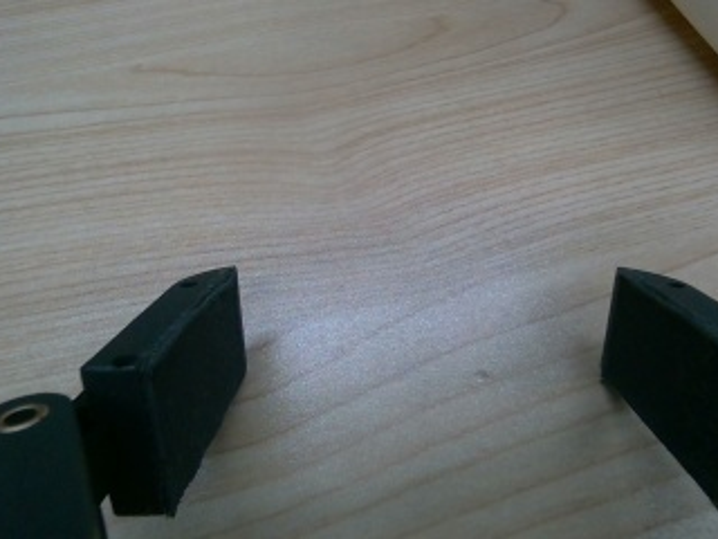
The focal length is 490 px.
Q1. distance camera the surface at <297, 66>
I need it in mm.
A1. 149

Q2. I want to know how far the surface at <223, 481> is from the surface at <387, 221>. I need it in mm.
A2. 68

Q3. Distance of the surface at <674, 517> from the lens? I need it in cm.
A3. 8.9

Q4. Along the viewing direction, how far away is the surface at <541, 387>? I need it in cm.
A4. 10.1

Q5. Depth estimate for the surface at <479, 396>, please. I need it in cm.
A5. 10.1

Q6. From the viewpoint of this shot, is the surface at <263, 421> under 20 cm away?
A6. Yes.

